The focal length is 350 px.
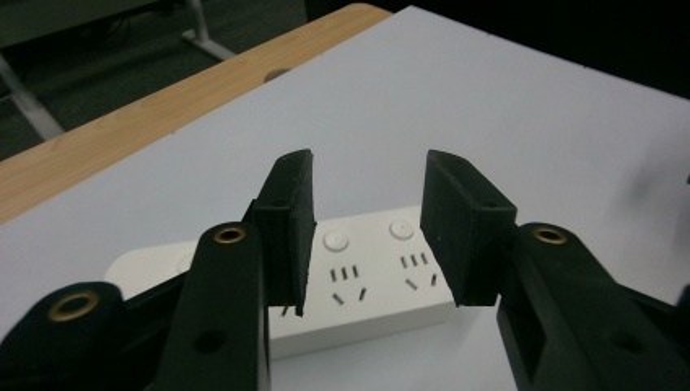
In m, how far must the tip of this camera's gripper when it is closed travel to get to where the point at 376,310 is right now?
0.10

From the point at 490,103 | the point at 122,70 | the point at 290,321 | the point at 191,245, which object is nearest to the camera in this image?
the point at 290,321

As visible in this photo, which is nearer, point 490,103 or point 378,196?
point 378,196

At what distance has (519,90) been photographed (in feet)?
1.26

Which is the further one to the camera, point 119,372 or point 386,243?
point 386,243

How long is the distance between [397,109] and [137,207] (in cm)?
24.5

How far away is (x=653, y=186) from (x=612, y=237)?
0.267 ft

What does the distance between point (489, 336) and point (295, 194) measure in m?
0.18

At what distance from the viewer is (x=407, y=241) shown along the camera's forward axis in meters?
0.22

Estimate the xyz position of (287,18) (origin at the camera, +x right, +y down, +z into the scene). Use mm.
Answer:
(-305, -932, 1852)

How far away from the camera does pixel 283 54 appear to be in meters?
0.45

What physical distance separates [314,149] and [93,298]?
257 mm

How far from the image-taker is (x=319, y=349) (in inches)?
7.99

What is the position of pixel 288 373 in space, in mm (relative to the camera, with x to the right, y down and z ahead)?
(-31, 99, 195)

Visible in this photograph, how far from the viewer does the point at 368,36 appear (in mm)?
448

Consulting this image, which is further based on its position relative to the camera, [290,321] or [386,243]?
[386,243]

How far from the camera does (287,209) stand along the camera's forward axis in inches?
3.16

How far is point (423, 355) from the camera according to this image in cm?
20.4

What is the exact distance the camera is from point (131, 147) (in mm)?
326

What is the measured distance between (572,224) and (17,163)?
46.7 centimetres

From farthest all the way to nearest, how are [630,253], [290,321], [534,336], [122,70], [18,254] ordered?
[122,70] → [630,253] → [18,254] → [290,321] → [534,336]

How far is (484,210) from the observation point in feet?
0.26

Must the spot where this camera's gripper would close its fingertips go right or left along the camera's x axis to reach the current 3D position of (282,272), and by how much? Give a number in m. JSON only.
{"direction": "left", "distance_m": 0.025}

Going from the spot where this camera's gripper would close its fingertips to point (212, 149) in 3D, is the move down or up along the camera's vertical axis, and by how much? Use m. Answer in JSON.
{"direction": "up", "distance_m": 0.042}

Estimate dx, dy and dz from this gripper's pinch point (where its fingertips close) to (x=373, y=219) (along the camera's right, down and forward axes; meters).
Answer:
(0.008, 0.013, 0.114)

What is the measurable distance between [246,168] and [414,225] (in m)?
0.15

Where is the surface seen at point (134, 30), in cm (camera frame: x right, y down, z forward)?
(-105.1, -82.5, 174.5)
